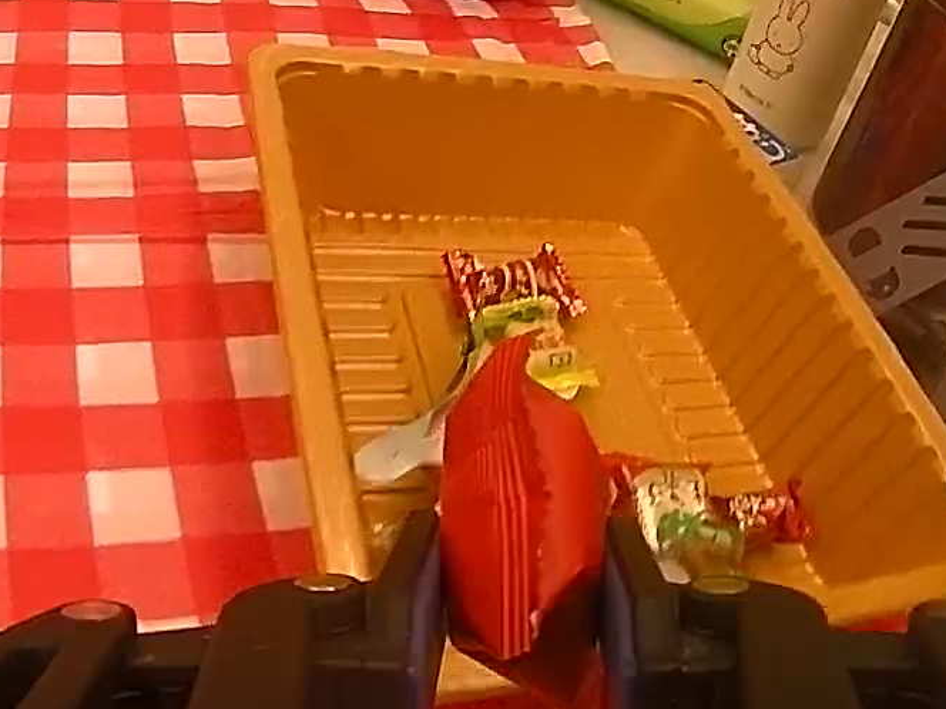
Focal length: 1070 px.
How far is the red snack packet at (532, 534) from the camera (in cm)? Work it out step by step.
Actual size ≈ 2.0 cm
Opposite edges: (444, 532), (603, 536)
Size in pixels = √((603 - 444)² + (536 - 532)²) = 159 px
Depth = focal length · actual size / size in pixels = 1070 · 2.0 / 159 = 13.5 cm
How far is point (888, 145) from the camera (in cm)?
49.8
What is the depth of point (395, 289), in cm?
41.8
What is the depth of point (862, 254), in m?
0.45
